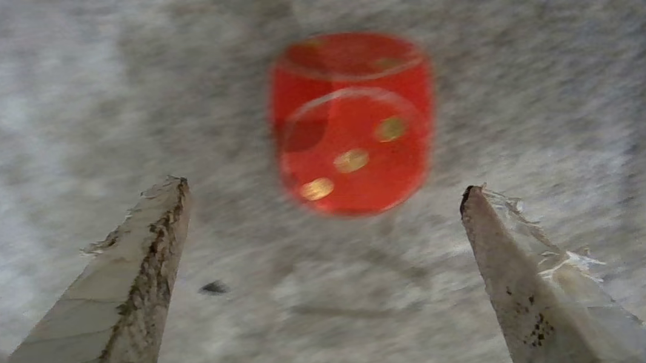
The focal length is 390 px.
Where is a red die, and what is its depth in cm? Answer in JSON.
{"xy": [351, 123], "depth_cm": 10.5}
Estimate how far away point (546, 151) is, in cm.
15.9
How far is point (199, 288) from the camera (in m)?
0.24
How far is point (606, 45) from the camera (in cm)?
13.2
